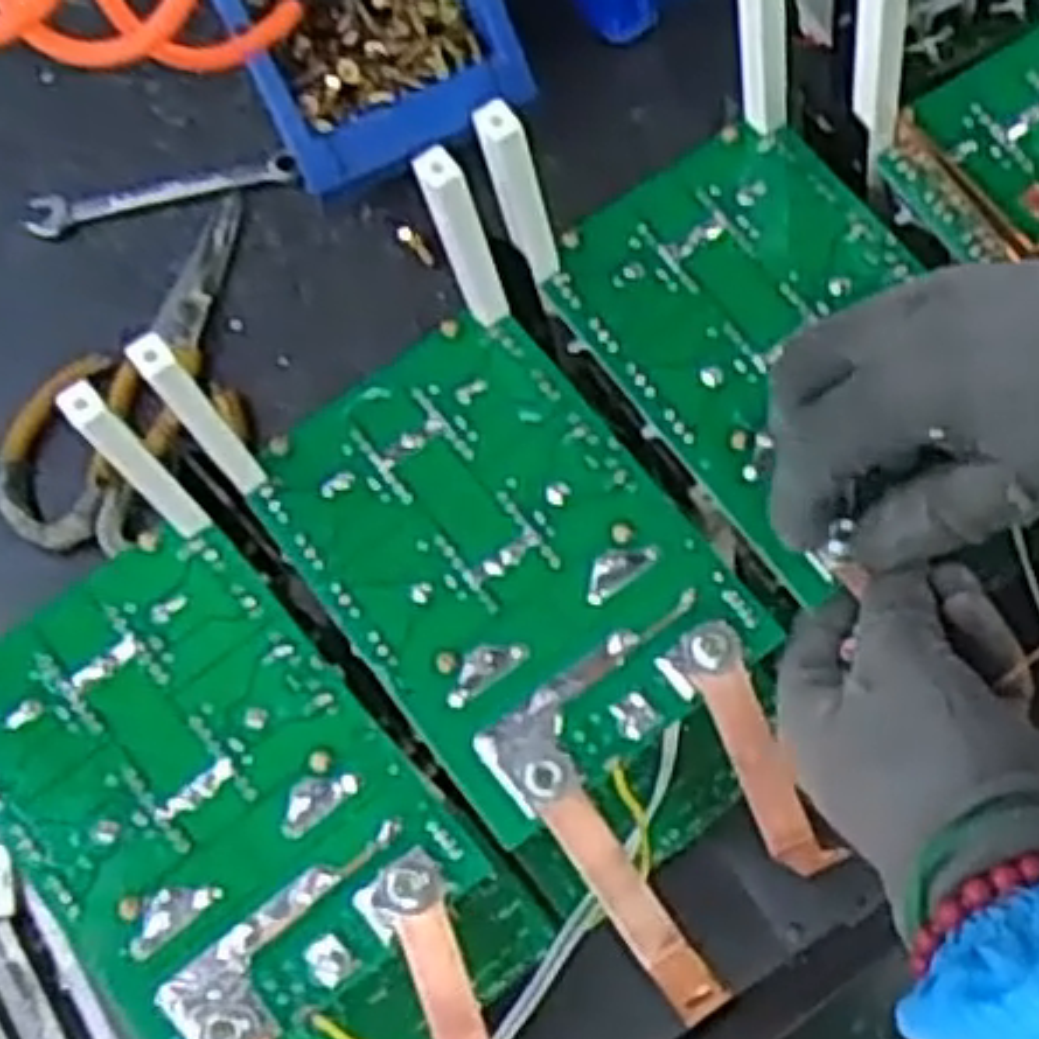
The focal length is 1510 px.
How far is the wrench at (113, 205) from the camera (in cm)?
70.9
